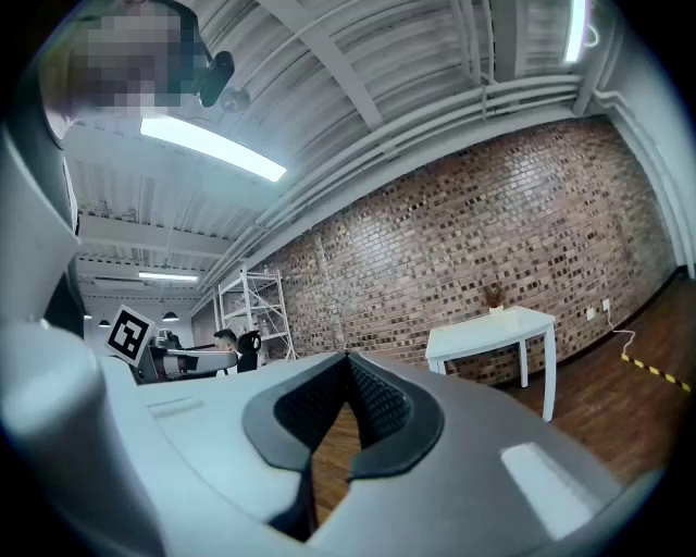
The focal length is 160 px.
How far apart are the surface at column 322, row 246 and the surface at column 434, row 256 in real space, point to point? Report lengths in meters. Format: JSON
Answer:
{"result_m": 1.33}
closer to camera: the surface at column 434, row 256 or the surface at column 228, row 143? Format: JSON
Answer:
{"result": "surface at column 228, row 143"}
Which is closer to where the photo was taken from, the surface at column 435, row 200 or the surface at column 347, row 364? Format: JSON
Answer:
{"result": "surface at column 347, row 364"}
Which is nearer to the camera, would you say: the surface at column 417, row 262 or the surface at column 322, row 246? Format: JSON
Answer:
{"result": "surface at column 417, row 262"}
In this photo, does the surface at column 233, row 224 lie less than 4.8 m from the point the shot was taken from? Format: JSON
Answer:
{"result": true}
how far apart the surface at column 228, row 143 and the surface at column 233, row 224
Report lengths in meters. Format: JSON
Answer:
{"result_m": 2.03}
